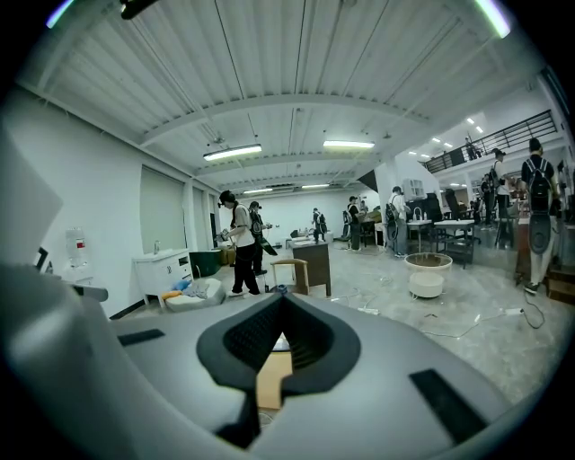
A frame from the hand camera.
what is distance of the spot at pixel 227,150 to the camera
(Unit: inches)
The depth is 88.7 in.
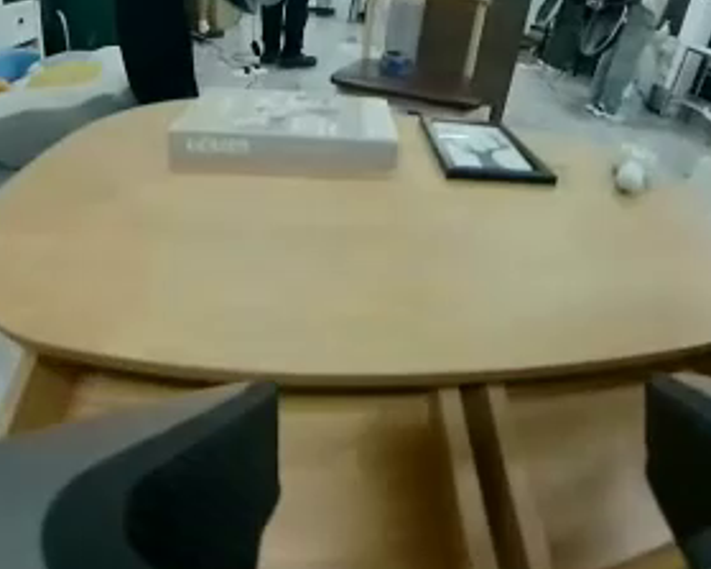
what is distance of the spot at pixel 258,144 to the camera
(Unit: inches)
The depth is 16.9 in.
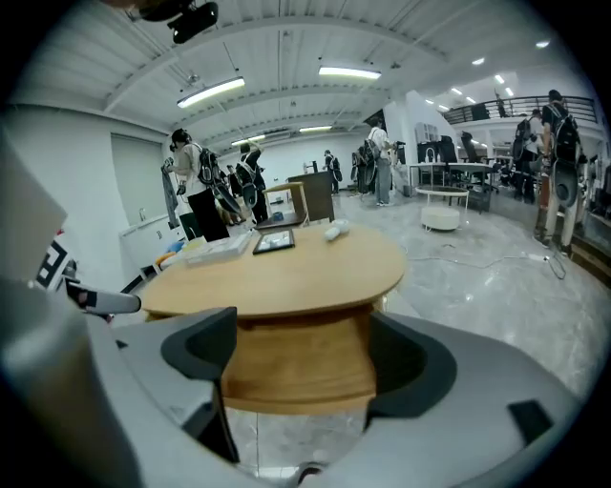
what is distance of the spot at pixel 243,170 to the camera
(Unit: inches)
The depth is 90.7 in.
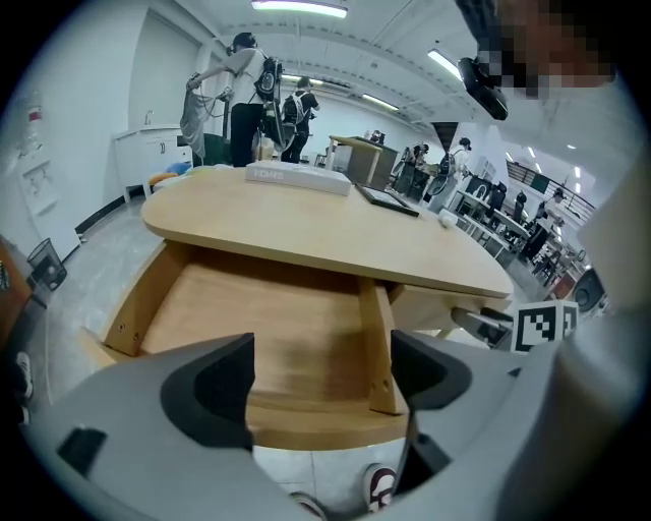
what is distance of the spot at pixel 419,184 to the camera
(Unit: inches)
The depth is 155.3 in.
